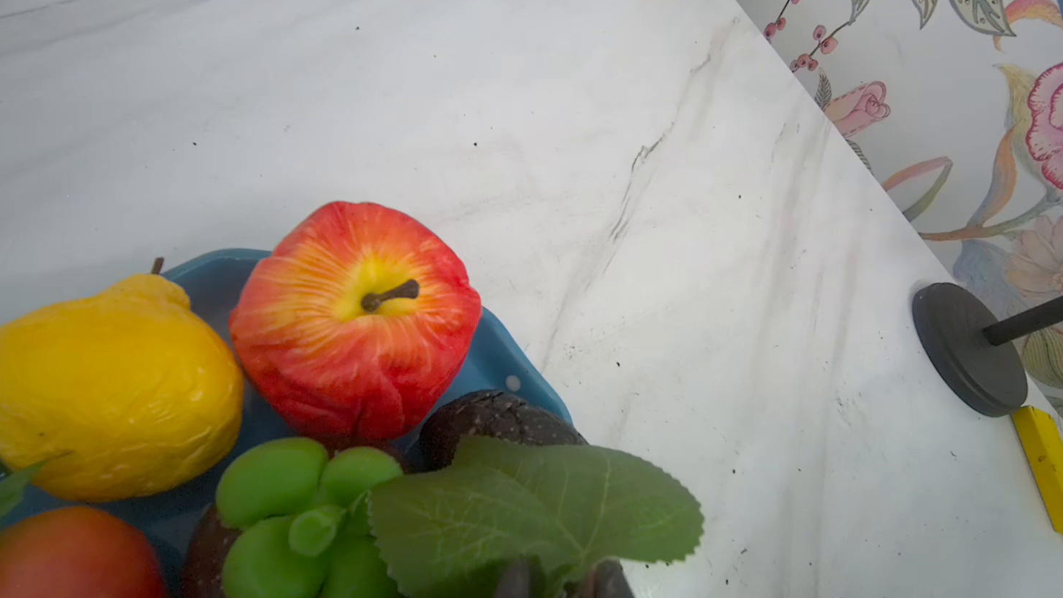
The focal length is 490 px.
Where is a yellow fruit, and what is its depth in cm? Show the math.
Location: (105, 386)
Edges: (72, 300), (140, 495)
Size in the image = √((140 - 72)² + (495 - 300)²) = 207 px
True size ≈ 5.0 cm
Depth = focal length × true size / size in the image = 490 × 5.0 / 207 = 11.8 cm
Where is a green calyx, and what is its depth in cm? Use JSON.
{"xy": [293, 494], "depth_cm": 11.5}
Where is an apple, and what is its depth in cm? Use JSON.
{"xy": [356, 317], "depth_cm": 13.0}
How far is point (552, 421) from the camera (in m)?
0.168
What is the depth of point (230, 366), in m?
0.134
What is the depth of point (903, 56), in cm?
51.7
